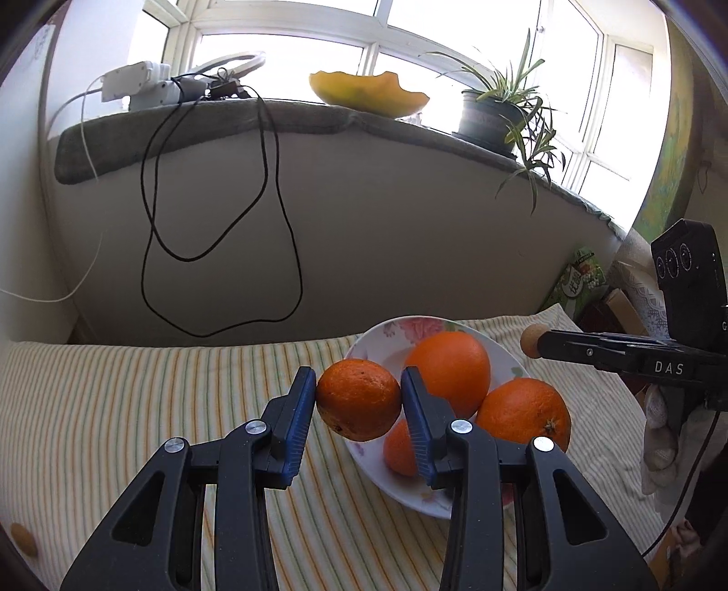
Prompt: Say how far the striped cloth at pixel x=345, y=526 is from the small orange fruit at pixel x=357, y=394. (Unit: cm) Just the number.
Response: 10.6

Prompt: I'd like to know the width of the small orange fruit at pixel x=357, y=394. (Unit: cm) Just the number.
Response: 3.6

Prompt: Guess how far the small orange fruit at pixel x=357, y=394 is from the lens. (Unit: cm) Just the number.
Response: 10.2

